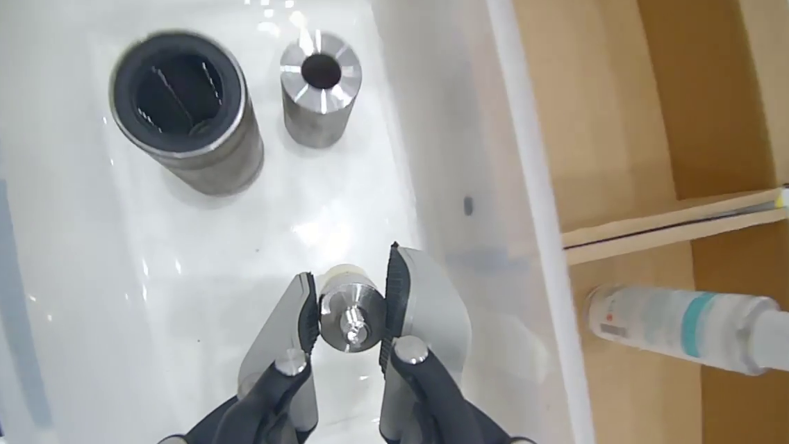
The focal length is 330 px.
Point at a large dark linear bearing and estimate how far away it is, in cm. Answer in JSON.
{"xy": [178, 93], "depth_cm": 14.9}
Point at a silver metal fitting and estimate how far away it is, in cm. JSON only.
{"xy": [320, 67], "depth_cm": 15.6}
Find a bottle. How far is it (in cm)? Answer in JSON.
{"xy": [694, 317], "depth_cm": 16.0}
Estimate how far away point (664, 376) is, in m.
0.25
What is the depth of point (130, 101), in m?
0.12
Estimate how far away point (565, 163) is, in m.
0.23
